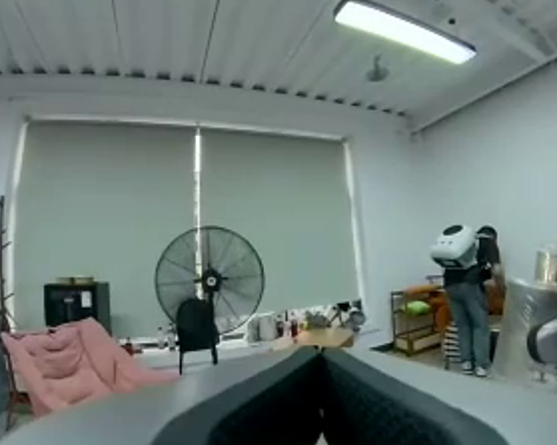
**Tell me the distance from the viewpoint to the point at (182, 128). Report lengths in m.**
~3.14 metres

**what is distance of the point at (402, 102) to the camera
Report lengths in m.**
~3.41 metres

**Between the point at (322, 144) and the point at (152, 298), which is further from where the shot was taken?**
the point at (322, 144)

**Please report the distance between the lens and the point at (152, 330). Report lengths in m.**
~2.80 metres

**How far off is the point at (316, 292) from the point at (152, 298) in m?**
~1.72 metres

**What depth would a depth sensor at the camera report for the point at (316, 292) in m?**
~3.35 metres

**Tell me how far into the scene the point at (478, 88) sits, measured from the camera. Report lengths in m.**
~2.67 metres

